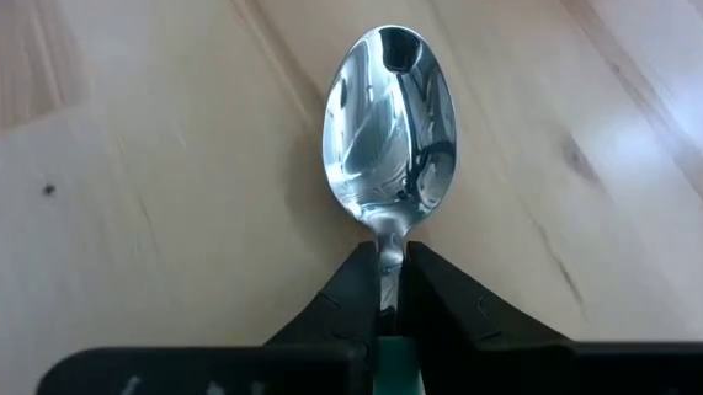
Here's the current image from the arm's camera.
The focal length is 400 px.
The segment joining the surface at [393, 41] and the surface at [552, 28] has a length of 7.7cm.
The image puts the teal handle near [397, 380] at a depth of 8.1cm.
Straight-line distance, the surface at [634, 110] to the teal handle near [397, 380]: 13.3cm.
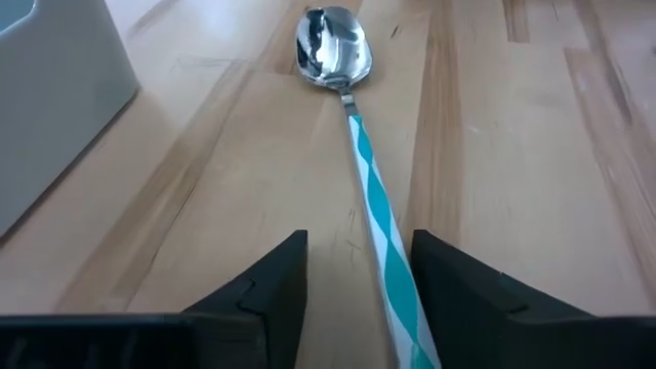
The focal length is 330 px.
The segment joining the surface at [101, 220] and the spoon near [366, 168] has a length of 9.9cm.
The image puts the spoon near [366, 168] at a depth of 12.6cm.
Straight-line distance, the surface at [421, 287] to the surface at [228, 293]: 5.6cm.
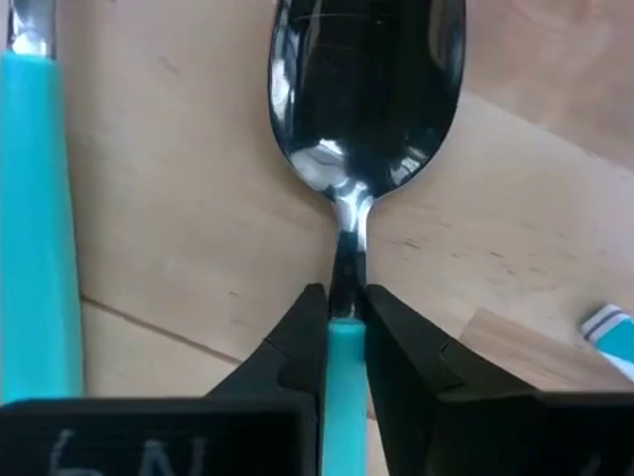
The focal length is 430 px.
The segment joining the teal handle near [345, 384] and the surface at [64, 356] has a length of 7.0cm.
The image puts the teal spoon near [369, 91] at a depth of 8.7cm.
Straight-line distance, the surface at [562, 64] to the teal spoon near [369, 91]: 4.1cm.
